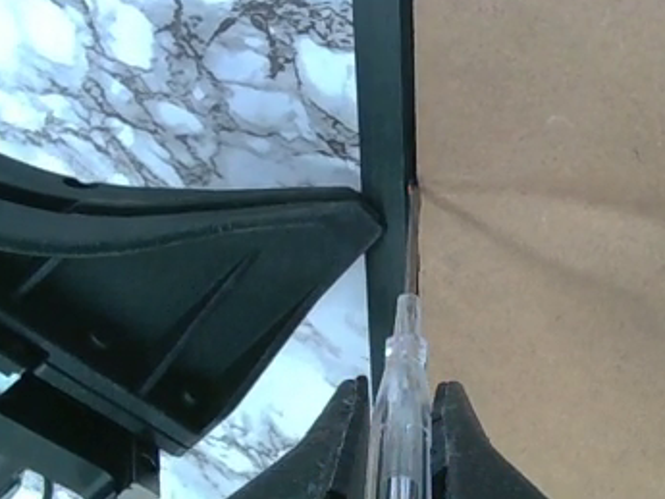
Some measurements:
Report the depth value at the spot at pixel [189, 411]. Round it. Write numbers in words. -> twenty-one centimetres
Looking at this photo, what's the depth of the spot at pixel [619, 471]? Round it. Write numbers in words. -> twenty-one centimetres
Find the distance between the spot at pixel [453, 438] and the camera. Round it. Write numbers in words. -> eleven centimetres
